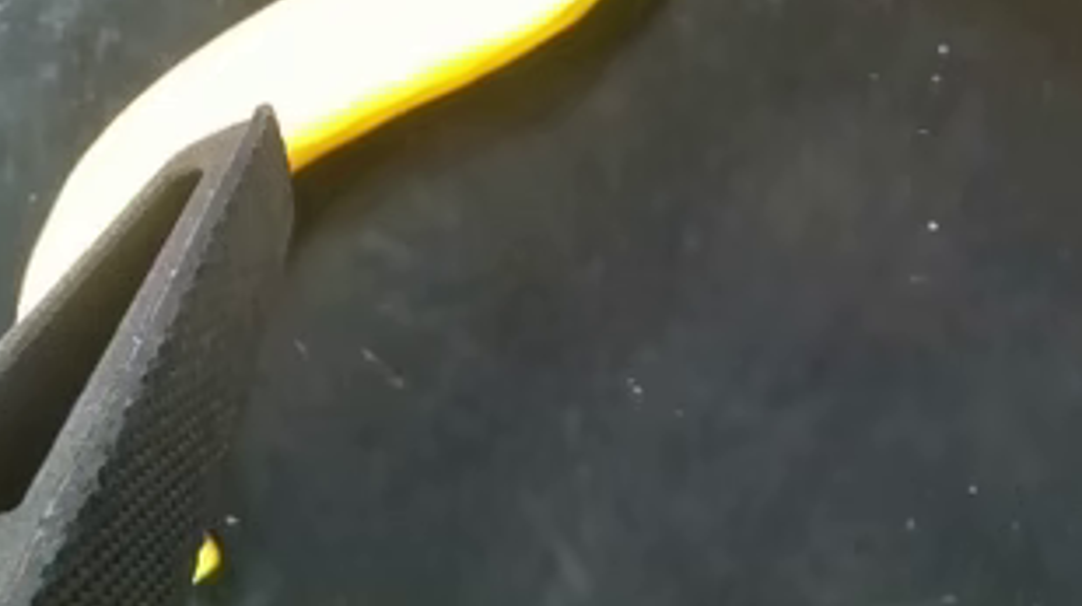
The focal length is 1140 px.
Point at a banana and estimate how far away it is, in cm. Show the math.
Pixel: (327, 68)
Opposite edges: (270, 3), (342, 144)
Size in pixels = √((342 − 270)² + (144 − 3)²) = 158 px
Actual size ≈ 3.6 cm
Depth = focal length × actual size / size in pixels = 1140 × 3.6 / 158 = 26.0 cm
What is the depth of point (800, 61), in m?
0.262
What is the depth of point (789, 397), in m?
0.258
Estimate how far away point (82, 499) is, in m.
0.081
